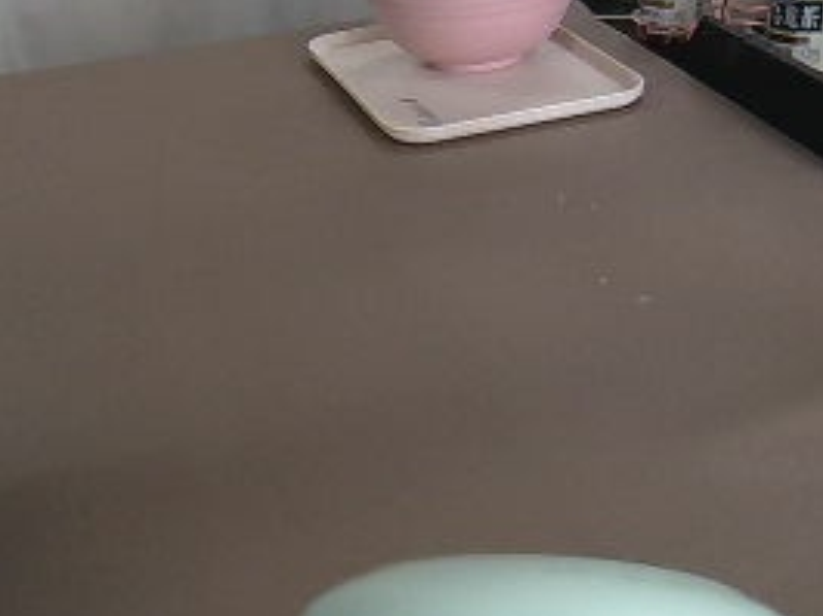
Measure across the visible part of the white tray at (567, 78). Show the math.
True size: about 26.1 cm
Edges: (338, 82), (641, 87)
Apparent size = sqrt((641 - 338)^2 + (87 - 82)^2) = 303 px
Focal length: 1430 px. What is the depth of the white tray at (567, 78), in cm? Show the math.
Depth = focal length * true size / apparent size = 1430 * 26.1 / 303 = 123.2 cm
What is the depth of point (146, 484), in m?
0.712
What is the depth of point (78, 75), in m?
1.343
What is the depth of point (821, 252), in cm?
87.2
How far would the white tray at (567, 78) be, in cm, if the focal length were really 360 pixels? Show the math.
Depth = focal length * true size / apparent size = 360 * 26.1 / 303 = 31.0 cm
